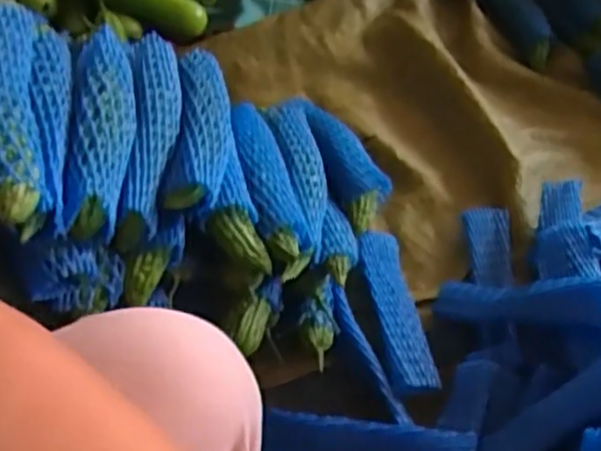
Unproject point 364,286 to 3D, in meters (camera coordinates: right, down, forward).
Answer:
(0.079, 0.073, 0.804)

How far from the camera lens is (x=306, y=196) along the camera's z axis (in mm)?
732

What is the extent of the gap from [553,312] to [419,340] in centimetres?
14.9

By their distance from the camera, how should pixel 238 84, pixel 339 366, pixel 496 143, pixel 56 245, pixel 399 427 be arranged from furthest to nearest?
pixel 238 84 → pixel 496 143 → pixel 339 366 → pixel 399 427 → pixel 56 245

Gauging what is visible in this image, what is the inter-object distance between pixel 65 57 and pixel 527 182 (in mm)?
592

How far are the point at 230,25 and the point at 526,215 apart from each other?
0.57 metres

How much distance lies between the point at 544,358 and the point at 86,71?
534 millimetres

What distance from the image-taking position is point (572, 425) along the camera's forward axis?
593mm

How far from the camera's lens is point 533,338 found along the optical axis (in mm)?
685

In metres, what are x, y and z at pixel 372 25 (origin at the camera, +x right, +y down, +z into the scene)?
(0.122, -0.337, 1.095)

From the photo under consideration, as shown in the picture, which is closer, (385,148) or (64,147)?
(64,147)

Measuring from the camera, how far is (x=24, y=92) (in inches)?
22.96

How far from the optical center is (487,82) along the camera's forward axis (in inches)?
40.67

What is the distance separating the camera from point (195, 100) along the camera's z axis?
2.173 feet

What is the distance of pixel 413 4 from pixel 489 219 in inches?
18.53

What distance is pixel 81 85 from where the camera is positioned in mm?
635

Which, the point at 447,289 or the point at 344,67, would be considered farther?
the point at 344,67

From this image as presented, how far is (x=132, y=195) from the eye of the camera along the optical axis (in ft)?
1.95

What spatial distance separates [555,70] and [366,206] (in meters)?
0.48

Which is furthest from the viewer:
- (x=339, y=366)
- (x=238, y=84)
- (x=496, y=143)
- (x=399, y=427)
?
(x=238, y=84)

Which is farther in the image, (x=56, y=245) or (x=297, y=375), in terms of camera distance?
(x=297, y=375)

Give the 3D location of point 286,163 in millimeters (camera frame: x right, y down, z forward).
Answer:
(-15, -70, 747)

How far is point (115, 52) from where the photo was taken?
658 mm
